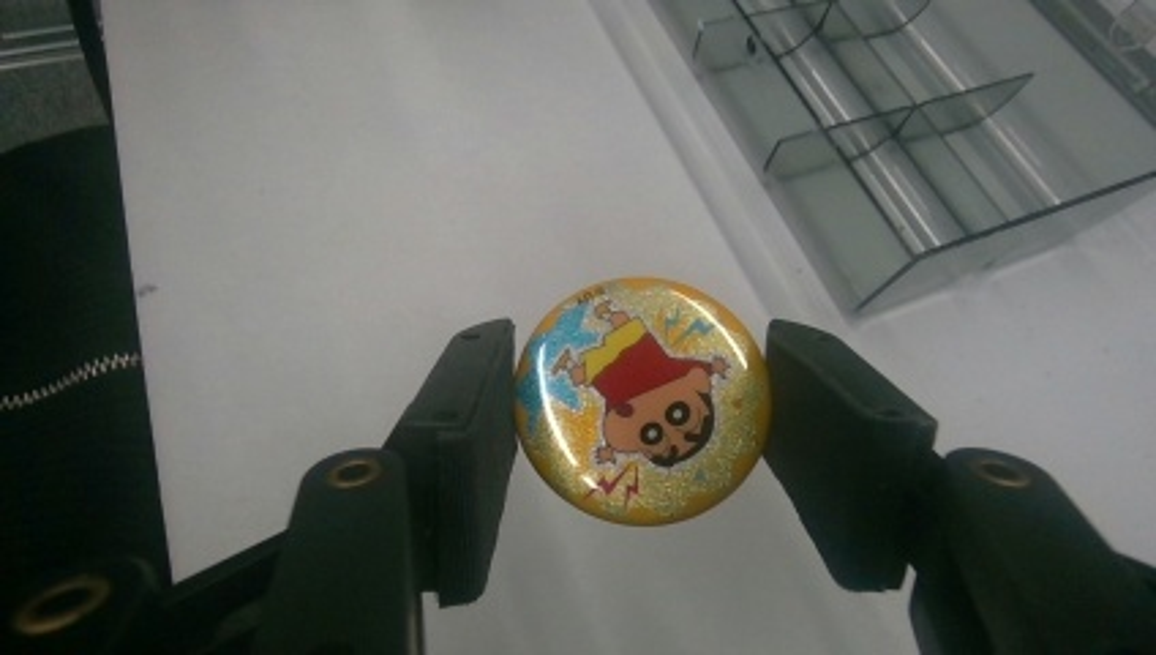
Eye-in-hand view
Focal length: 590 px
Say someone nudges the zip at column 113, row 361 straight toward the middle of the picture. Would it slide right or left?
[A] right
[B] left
A
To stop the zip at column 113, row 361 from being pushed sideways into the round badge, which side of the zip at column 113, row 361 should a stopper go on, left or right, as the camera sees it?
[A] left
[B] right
B
